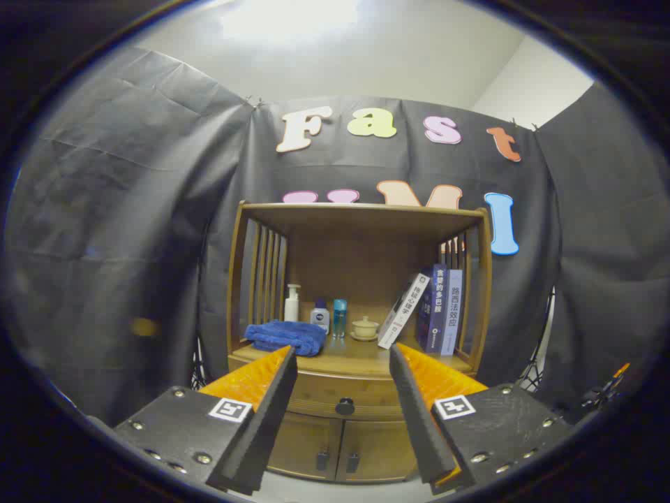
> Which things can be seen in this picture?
There is a wooden cabinet holding a blue towel, some bottles, a small lidded cup and books, with colourful letters on a dark curtain behind it and gripper jaws in front.
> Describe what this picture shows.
A fisheye view past two black and orange gripper jaws shows a wooden cabinet with toiletries, a towel and books on its shelf, in front of dark curtains decorated with colourful letters.
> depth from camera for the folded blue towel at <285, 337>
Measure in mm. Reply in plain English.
The image puts the folded blue towel at <285, 337> at a depth of 483 millimetres.
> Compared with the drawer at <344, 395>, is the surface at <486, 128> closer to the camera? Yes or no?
no
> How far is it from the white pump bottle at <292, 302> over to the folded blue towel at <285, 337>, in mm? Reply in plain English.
A string stretched from the white pump bottle at <292, 302> to the folded blue towel at <285, 337> would measure 211 millimetres.
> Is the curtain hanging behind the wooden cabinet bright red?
No, the curtain behind the cabinet is black.
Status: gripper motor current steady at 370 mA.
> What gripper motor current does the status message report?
370 mA
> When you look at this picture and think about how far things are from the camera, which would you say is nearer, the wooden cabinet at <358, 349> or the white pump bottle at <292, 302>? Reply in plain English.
From the camera's viewpoint, the closer of the wooden cabinet at <358, 349> and the white pump bottle at <292, 302> is the wooden cabinet.
